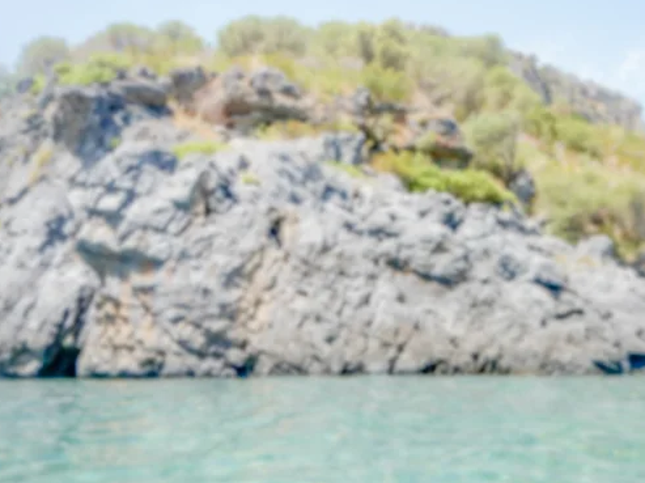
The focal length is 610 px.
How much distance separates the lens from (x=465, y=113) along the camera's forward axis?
3054cm

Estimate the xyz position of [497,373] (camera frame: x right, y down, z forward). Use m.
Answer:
(4.13, 3.11, 14.20)

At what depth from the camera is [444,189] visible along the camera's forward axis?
20479 millimetres

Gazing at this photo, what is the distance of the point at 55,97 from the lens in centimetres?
2056

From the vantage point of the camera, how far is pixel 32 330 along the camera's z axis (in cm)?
1506

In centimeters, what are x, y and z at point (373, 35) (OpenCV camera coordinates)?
(235, -942, 2826)

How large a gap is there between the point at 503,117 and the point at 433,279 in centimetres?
1243

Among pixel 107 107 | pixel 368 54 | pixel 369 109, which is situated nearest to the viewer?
pixel 107 107

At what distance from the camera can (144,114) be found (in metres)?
20.4

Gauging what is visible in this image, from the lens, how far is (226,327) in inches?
567

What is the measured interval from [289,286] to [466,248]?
16.5 feet

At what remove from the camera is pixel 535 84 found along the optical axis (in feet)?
182

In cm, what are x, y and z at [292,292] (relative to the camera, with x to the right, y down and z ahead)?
(-72, 124, 1477)

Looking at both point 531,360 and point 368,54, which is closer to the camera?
point 531,360

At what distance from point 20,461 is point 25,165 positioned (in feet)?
59.2

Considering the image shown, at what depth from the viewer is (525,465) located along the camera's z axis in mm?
5148

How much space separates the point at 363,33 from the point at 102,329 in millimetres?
19113

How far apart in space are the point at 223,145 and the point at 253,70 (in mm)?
6451

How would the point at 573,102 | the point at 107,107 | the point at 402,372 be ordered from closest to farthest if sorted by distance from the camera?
the point at 402,372 → the point at 107,107 → the point at 573,102

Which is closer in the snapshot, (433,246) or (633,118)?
(433,246)

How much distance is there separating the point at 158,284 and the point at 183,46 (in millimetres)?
15396

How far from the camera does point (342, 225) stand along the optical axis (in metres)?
16.1

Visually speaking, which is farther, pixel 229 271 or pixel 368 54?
pixel 368 54
